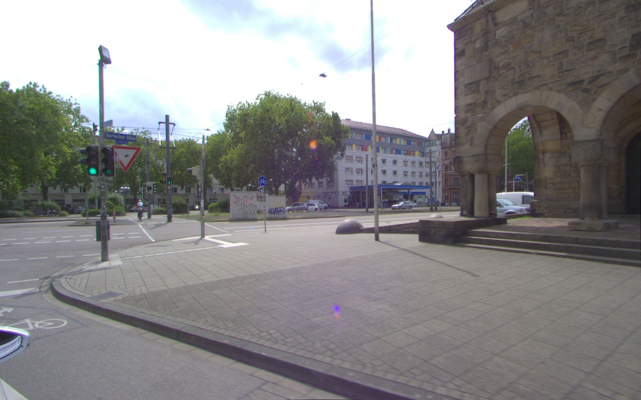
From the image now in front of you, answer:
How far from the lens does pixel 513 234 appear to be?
8.17 meters

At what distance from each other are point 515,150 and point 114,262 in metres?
88.1

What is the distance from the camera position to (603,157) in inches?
300

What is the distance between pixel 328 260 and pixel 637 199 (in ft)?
39.7

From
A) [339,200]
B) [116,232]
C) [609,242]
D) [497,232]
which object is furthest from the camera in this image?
[339,200]

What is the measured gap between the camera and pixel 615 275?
5.46 metres

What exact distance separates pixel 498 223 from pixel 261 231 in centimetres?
1111

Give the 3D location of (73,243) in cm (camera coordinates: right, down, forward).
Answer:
(-993, 145, 1314)

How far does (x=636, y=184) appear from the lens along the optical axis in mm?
11756

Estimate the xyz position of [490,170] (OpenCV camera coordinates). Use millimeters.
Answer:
(5205, -1039, 10035)

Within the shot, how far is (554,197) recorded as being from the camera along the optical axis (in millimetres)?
13104

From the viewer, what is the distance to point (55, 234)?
15973 mm

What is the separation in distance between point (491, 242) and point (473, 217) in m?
1.98

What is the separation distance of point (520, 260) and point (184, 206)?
48.4 m

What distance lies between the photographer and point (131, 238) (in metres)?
14.8

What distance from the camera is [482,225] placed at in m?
9.59

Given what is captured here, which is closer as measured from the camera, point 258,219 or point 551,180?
point 551,180

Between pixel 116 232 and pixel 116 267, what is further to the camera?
pixel 116 232

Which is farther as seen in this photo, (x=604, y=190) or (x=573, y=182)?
(x=573, y=182)

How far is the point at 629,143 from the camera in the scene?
1180 cm

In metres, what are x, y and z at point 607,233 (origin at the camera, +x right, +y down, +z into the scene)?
(6.53, 0.59, 7.47)

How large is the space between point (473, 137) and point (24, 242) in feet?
57.7

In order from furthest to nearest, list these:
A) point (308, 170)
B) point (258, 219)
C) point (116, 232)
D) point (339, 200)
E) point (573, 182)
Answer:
1. point (339, 200)
2. point (308, 170)
3. point (258, 219)
4. point (116, 232)
5. point (573, 182)
